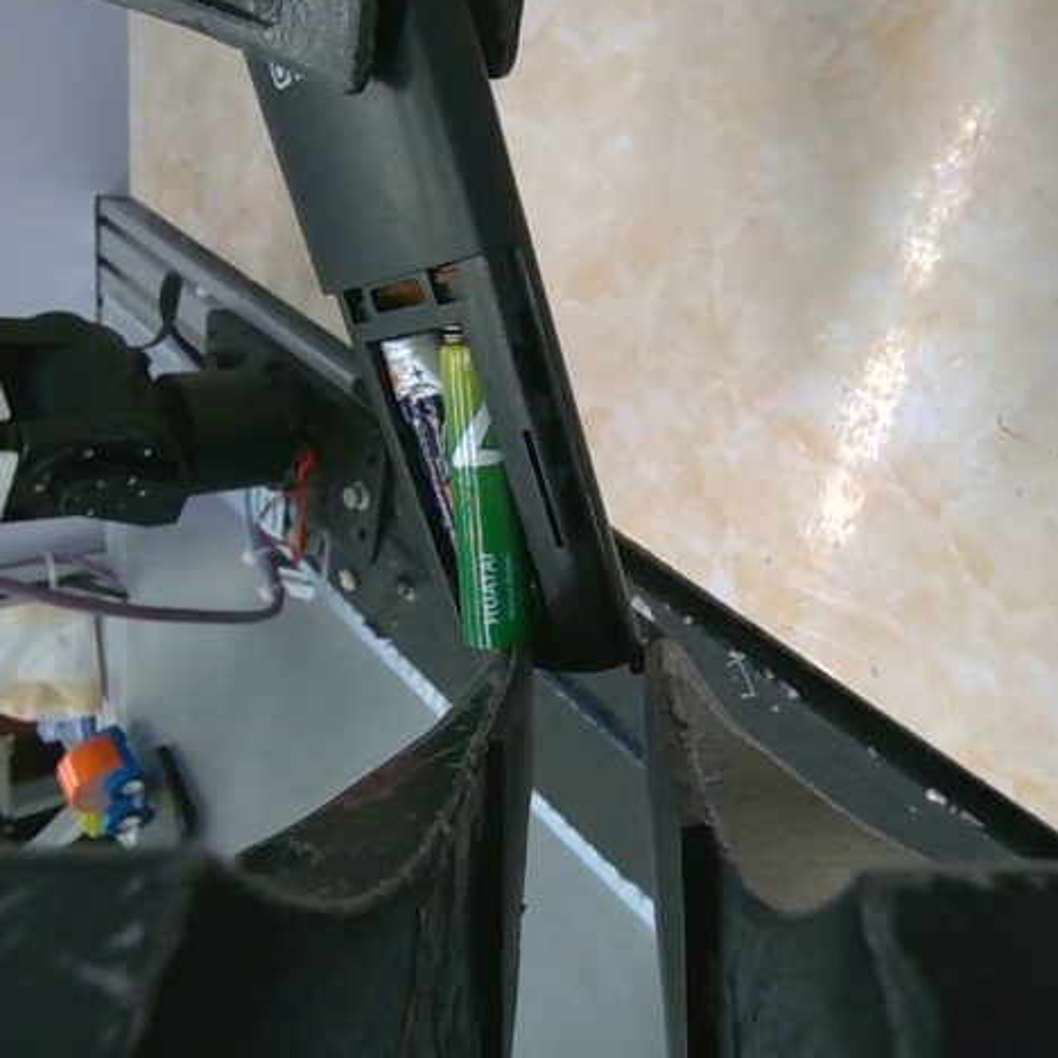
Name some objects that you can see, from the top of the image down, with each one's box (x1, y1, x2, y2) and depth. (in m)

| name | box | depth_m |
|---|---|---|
| green battery | [439, 332, 534, 649] | 0.138 |
| black plastic part | [154, 744, 201, 843] | 0.750 |

